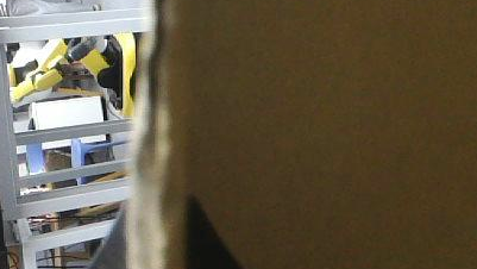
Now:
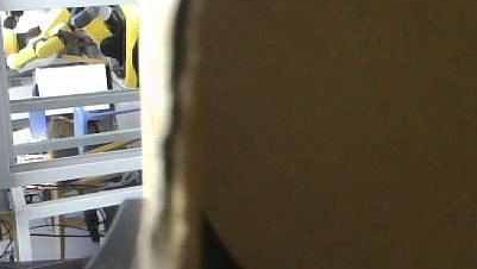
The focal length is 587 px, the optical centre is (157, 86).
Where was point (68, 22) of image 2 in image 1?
[65, 54]
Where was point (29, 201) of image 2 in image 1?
[33, 233]
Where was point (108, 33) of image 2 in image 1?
[105, 65]
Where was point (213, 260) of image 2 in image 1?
on the gripper
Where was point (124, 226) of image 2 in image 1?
on the gripper
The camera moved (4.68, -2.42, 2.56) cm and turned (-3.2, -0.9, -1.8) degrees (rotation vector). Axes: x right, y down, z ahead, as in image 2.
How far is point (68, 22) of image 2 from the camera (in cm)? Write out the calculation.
In image 1: (65, 54)
Lens distortion: small
Without the rotation = (65, 54) rotated by (3.2, 0.9, 1.8) degrees = (76, 18)
Disparity in x = 76 - 68 = 8 px, too small to triangulate
Depth by eye ~ 458.7 cm
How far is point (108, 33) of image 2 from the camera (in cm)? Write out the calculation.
In image 1: (105, 65)
Lens distortion: small
Without the rotation = (105, 65) rotated by (3.2, 0.9, 1.8) degrees = (115, 31)
Disparity in x = 115 - 108 = 7 px, too small to triangulate
Depth by eye ~ 476.6 cm
